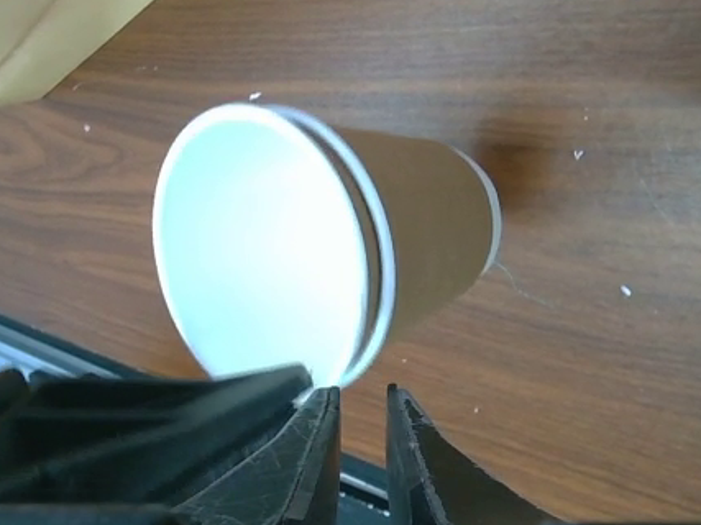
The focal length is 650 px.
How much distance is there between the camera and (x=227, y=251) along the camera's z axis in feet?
0.70

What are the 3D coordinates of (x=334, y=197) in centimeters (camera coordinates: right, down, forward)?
(-0.4, -1.6, 16.5)

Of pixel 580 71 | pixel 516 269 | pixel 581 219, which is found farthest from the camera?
pixel 516 269

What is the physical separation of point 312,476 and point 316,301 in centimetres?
11.2

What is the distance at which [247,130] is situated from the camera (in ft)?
0.61

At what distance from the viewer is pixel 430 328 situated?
1.151 feet

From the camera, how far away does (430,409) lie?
0.37 metres

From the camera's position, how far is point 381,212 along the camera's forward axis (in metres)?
0.17

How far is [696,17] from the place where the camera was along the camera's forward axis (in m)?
0.24

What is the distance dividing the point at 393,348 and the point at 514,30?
181 millimetres

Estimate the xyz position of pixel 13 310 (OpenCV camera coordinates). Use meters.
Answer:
(-0.311, 0.045, 0.600)

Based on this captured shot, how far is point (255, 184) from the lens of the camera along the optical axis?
202 millimetres

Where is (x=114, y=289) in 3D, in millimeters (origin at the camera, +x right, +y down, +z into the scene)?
(-181, 21, 497)

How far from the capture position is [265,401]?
17.9cm

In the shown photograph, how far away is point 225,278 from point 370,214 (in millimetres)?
67

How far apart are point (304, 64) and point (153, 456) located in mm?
232

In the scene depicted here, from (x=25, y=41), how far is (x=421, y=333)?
0.26 m

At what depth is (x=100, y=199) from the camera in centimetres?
46.4

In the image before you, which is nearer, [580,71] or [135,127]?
[580,71]

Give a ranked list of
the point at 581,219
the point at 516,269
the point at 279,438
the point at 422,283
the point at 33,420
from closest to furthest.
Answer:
1. the point at 279,438
2. the point at 33,420
3. the point at 422,283
4. the point at 581,219
5. the point at 516,269

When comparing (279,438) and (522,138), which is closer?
(279,438)

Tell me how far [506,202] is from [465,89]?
5.4 centimetres

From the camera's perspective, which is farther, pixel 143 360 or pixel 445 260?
pixel 143 360
